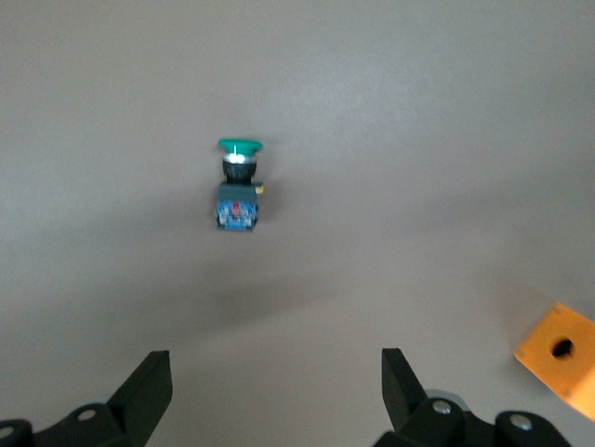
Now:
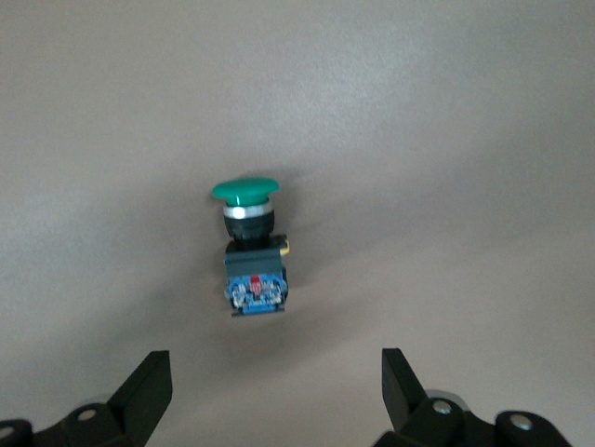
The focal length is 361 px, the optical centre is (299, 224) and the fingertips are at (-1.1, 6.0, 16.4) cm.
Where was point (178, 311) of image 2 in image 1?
[179, 223]
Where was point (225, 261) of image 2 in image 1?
[218, 190]
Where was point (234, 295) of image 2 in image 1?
[220, 215]
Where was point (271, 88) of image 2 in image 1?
[269, 80]
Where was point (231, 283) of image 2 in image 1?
[219, 205]
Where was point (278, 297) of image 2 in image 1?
[249, 221]
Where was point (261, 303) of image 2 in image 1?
[238, 224]
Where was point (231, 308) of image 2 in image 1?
[217, 224]
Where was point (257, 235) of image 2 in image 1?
[242, 176]
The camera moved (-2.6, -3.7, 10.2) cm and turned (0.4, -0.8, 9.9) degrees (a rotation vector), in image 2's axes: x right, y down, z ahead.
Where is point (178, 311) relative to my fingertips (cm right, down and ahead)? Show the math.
Same point in image 1: (179, 223)
Lens distortion: small
Without the rotation = (179, 223) rotated by (-0.4, 0.8, -9.9) degrees = (186, 246)
Shift in y = 246 − 311 = -65 px
Pixels from centre = 246 − 224 = 22 px
Depth = (focal length × move down − pixels from centre × move ahead) / shift = (361 × (-3.7) − 22 × 10.2) / (-65) = (-1335.7 − 224.4) / (-65) = -1560.1 / (-65) = 24.0 cm
Right of the camera = (x − centre x) × depth / focal length = (178 − 299) × 24.0 / 361 = -8.0 cm
Down from the camera = (y − centre y) × depth / focal length = (311 − 224) × 24.0 / 361 = 5.8 cm
From the fingertips = (right, down, depth) − fingertips = (-8.0, 5.8, 24.0) − (-1.1, 6.0, 16.4) = (-6.9, -0.2, 7.6) cm
Is that point where the fingertips would close? no
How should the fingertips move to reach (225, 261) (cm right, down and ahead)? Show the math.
Same point in image 1: (218, 190)
Lens distortion: small
Without the rotation = (218, 190) rotated by (-0.4, 0.8, -9.9) degrees = (219, 207)
Shift in y = 207 − 261 = -54 px
Pixels from centre = 207 − 224 = -17 px
Depth = (focal length × move down − pixels from centre × move ahead) / shift = (361 × (-3.7) − (-17) × 10.2) / (-54) = (-1335.7 − (-173.4)) / (-54) = -1162.3 / (-54) = 21.5 cm
Right of the camera = (x − centre x) × depth / focal length = (225 − 299) × 21.5 / 361 = -4.4 cm
Down from the camera = (y − centre y) × depth / focal length = (261 − 224) × 21.5 / 361 = 2.2 cm
From the fingertips = (right, down, depth) − fingertips = (-4.4, 2.2, 21.5) − (-1.1, 6.0, 16.4) = (-3.3, -3.8, 5.1) cm
Is that point where the fingertips would close? no
